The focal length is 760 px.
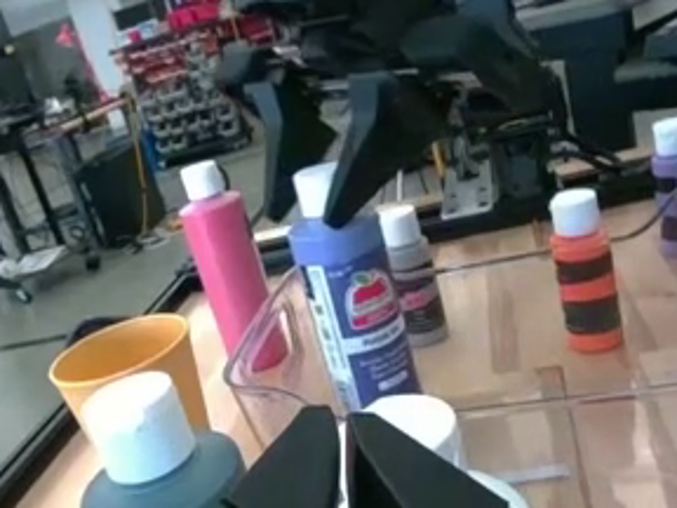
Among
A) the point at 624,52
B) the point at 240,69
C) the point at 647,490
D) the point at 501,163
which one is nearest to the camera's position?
the point at 647,490

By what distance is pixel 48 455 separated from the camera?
19.71 inches

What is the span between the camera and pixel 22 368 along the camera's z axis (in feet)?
8.151

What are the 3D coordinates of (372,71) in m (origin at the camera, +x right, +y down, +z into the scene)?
(0.015, -0.085, 0.369)

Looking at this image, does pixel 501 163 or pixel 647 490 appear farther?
pixel 501 163

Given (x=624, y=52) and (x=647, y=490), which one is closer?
(x=647, y=490)

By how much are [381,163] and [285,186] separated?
0.056 metres

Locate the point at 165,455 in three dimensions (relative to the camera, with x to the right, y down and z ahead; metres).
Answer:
(-0.051, 0.059, 0.218)

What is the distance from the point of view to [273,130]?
389mm

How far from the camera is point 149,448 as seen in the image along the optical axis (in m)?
0.215

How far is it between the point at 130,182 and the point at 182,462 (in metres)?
3.687

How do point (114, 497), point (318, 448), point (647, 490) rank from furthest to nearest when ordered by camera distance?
point (647, 490)
point (114, 497)
point (318, 448)

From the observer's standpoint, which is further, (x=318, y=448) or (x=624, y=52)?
(x=624, y=52)

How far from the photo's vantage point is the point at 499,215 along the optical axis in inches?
29.59

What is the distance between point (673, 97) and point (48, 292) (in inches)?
103.20

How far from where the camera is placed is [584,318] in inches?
17.98

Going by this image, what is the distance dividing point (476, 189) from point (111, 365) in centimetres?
47.0

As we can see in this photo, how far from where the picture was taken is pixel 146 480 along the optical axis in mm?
218

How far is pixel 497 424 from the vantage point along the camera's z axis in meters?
0.305

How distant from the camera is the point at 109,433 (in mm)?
213

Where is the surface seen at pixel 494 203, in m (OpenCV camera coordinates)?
(0.149, -0.048, 0.762)

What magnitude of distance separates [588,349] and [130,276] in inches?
103.23

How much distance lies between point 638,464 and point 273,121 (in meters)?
0.227
